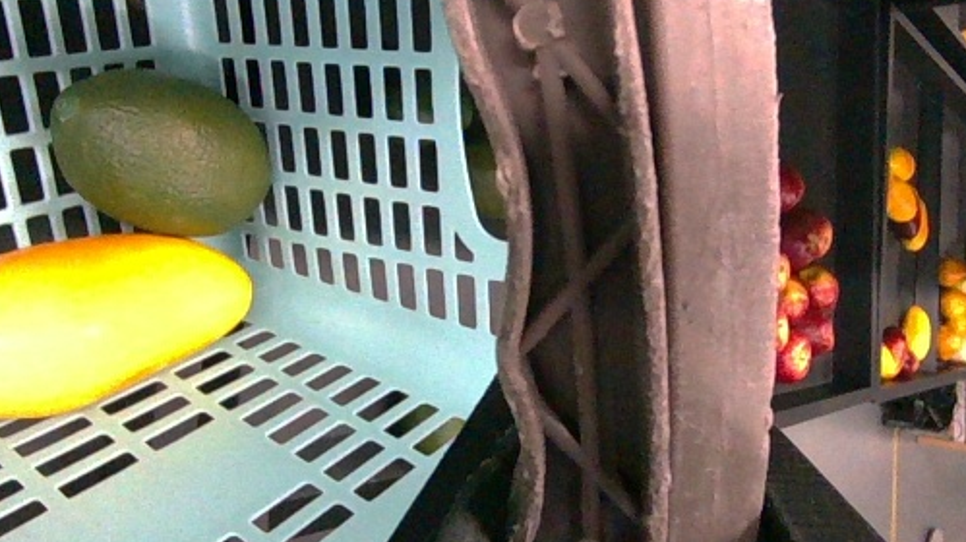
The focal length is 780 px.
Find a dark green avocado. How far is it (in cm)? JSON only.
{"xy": [161, 153], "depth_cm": 27.1}
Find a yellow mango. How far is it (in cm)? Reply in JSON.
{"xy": [70, 320], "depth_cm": 25.1}
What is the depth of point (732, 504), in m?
0.073
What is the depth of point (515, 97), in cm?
7.0
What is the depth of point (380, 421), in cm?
29.0
